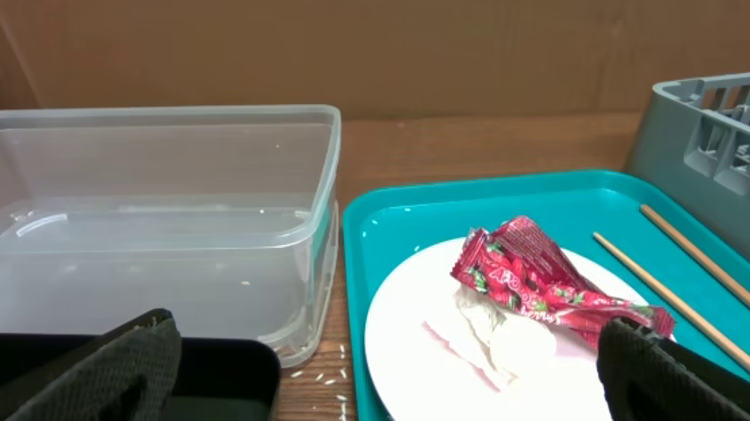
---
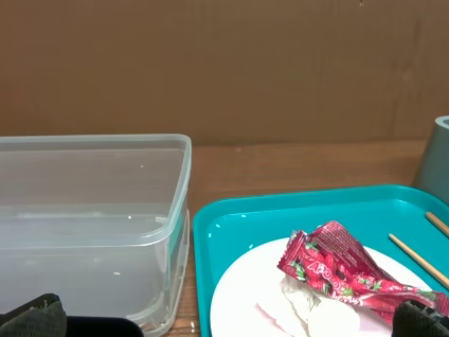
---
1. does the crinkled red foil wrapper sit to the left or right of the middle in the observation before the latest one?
right
